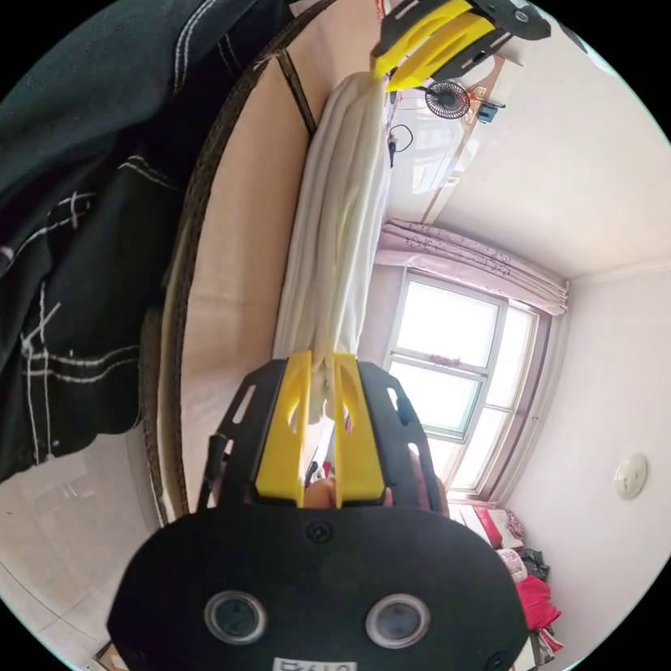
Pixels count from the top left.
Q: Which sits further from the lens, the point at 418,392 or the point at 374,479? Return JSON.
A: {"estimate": "point at 418,392"}
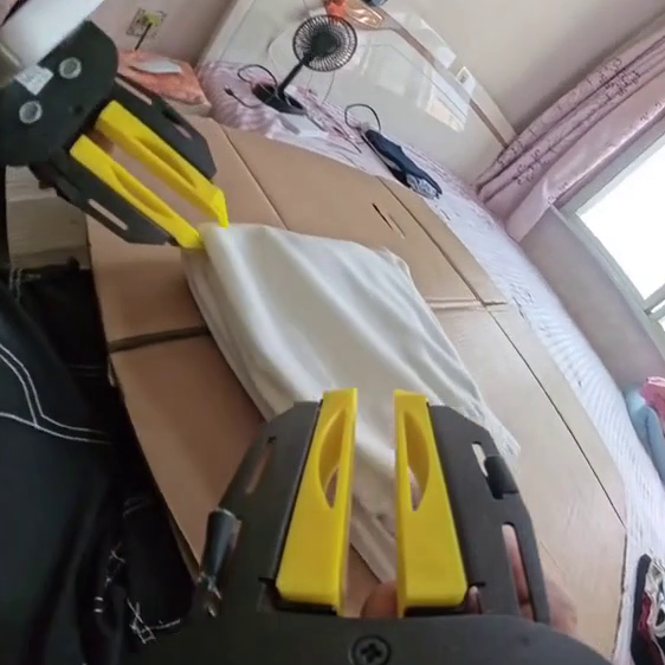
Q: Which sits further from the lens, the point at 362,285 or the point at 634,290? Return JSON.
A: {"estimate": "point at 634,290"}
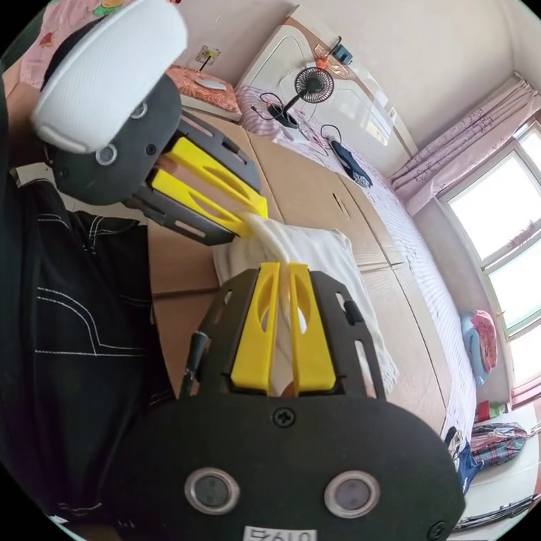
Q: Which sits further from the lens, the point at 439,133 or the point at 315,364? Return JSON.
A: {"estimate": "point at 439,133"}
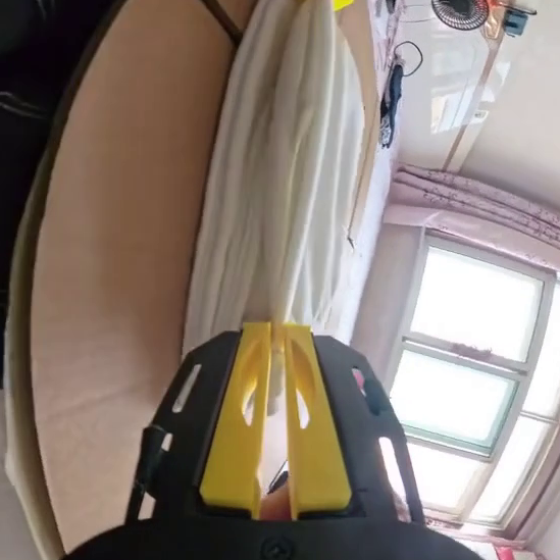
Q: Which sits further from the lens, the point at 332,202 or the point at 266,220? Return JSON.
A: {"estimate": "point at 332,202"}
